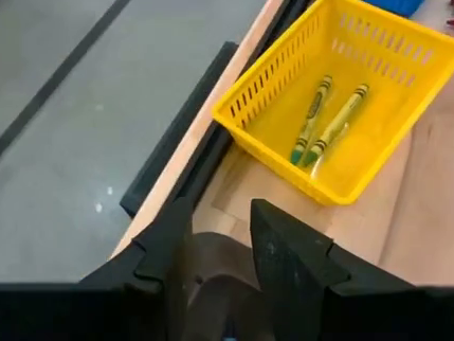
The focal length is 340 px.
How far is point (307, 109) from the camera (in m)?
0.294
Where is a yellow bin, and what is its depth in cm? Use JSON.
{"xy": [349, 42], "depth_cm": 29.3}
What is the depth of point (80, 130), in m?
1.359
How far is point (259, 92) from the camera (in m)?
0.278
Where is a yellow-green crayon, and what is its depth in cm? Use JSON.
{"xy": [332, 129], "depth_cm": 27.6}
